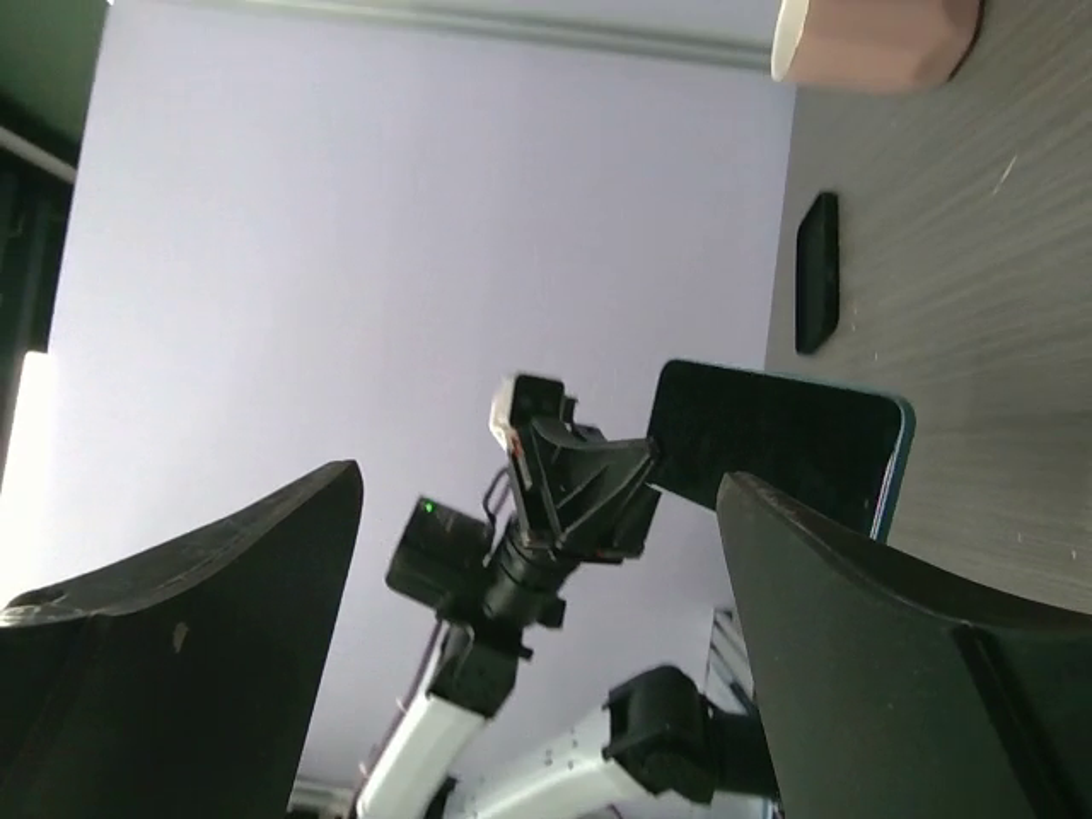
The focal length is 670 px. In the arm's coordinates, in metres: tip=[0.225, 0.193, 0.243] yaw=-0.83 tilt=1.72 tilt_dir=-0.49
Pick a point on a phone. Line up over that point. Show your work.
Phone: at (828, 444)
Where the gripper would land: right of the image
Offset right in the image ≈ 0.063 m (as if seen from straight overhead; perspective puts the point's pixel left of the landing spot)
Offset up in the image ≈ 0.105 m
Image right, in the arm's axes = (cos(yaw), sin(yaw)) = (cos(-0.83), sin(-0.83)) = (0.675, -0.738)
Image up, in the arm's axes = (-sin(yaw), cos(yaw)) = (0.738, 0.675)
Move = offset right · image right + offset up · image up = 0.063 · (0.675, -0.738) + 0.105 · (0.738, 0.675) = (0.120, 0.024) m
New position = tip + move = (0.225, 0.193) + (0.120, 0.024) = (0.345, 0.217) m
Length of the move = √(0.120² + 0.024²) = 0.122 m
Lined up before the move (within 0.02 m)? 0.122 ≥ 0.02, so no
